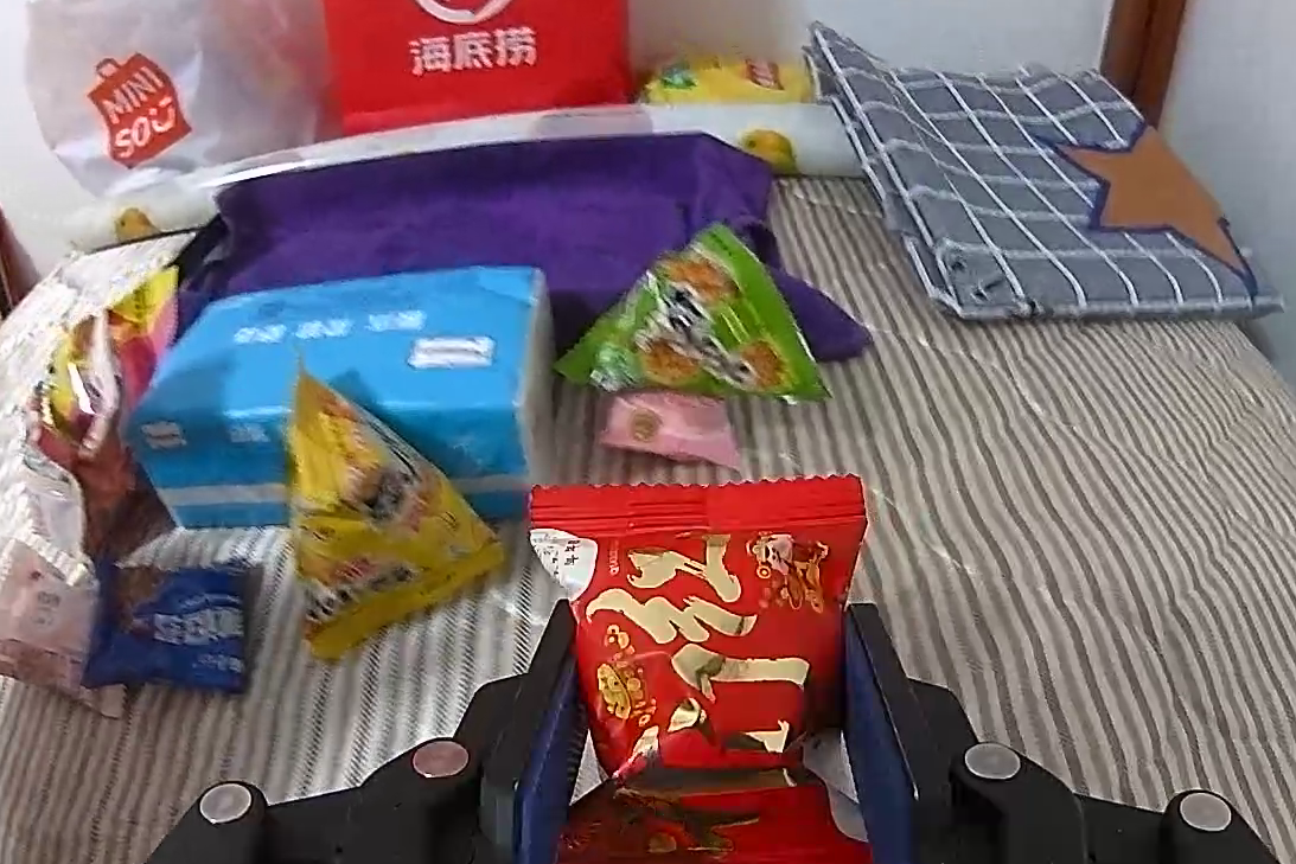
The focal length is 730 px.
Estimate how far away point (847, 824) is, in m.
0.094
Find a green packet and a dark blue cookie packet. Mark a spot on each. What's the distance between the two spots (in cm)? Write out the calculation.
Green packet: at (704, 322), depth ≈ 23.3 cm
Dark blue cookie packet: at (171, 622), depth ≈ 17.9 cm
Gap across the image ≈ 19.5 cm
Depth gap = 23.3 - 17.9 = 5.4 cm
Straight-line distance = √(gap across the image² + depth gap²) = √(19.5² + 5.4²) = 20.2 cm
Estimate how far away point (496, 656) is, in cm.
19.8
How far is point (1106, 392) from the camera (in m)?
0.302
